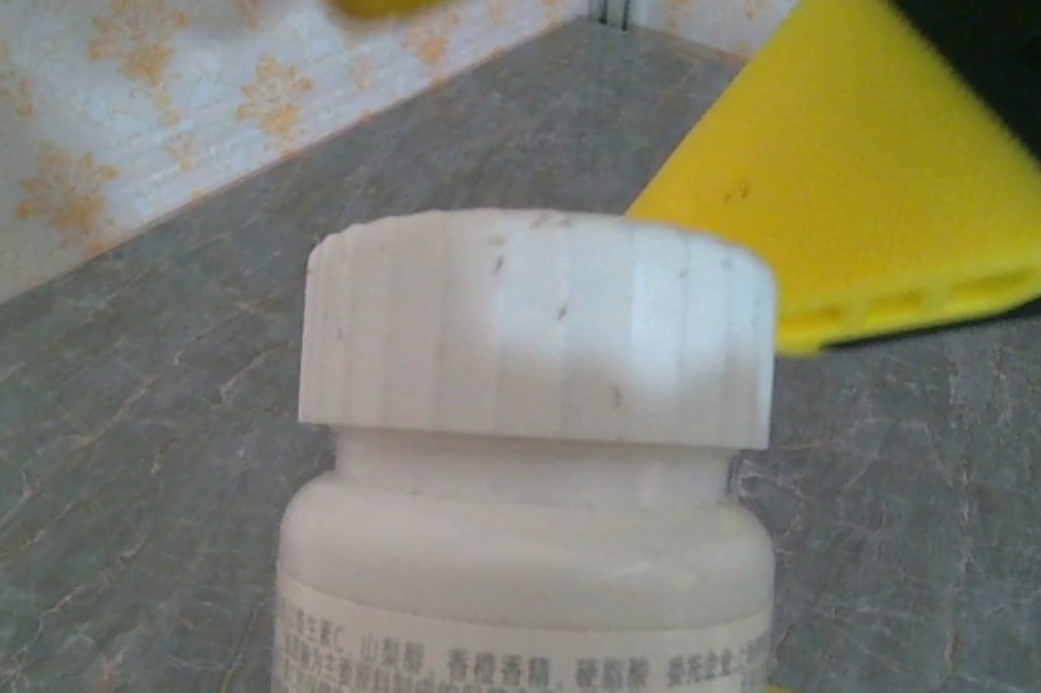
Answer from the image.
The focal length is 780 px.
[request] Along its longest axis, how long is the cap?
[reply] roughly 4 cm
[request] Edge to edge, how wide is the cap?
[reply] roughly 2 cm
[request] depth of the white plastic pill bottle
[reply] roughly 6 cm
